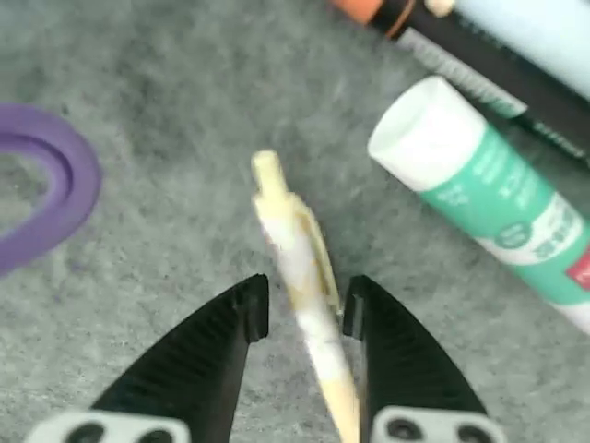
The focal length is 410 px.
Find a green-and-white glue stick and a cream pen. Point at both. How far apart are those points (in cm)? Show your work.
Green-and-white glue stick: pixel (478, 194), depth ≈ 8.3 cm
Cream pen: pixel (300, 269), depth ≈ 11.6 cm
Offset across the image ≈ 4.0 cm
Depth offset = 11.6 - 8.3 = 3.3 cm
Straight-line distance = sqrt(offset across the image^2 + depth offset^2) = sqrt(4.0^2 + 3.3^2) = 5.2 cm
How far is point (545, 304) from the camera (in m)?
0.121
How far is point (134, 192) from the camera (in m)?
0.113
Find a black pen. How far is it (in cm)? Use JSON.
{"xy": [478, 82], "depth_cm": 8.5}
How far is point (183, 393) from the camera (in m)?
0.084
